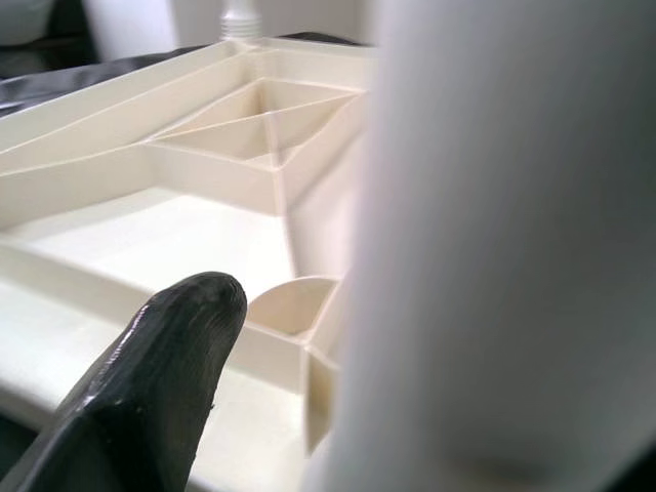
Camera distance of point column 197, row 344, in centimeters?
Close to 7.4 centimeters.
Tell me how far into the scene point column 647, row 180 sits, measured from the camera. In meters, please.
Somewhere near 0.069 meters.
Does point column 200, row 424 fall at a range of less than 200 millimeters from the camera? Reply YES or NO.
YES
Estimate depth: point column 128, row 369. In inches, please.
2.4 inches, roughly.
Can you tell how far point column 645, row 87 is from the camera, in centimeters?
Depth: 6.7 centimeters.
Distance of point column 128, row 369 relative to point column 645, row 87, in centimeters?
Approximately 9.3 centimeters.
